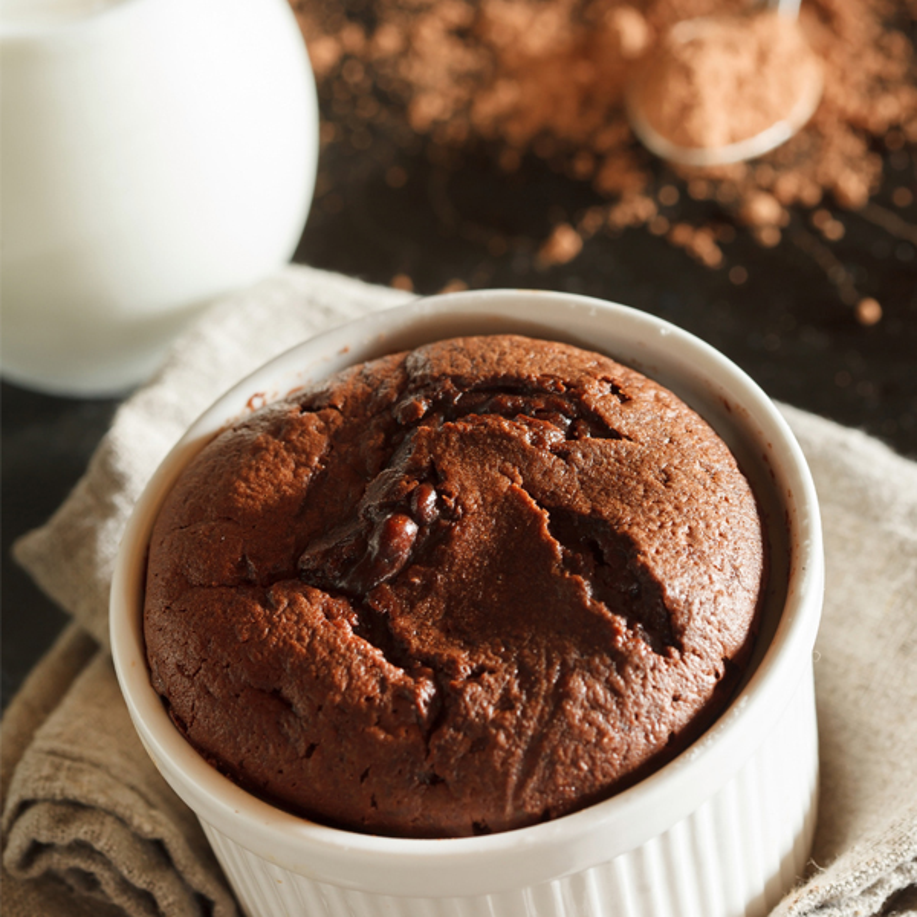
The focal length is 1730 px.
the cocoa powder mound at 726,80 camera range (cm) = 38.4
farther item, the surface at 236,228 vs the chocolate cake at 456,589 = surface at 236,228
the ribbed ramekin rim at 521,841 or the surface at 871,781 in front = ribbed ramekin rim at 521,841
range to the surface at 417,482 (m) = 0.220
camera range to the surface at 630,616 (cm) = 21.1
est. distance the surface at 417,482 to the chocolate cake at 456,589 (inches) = 0.6
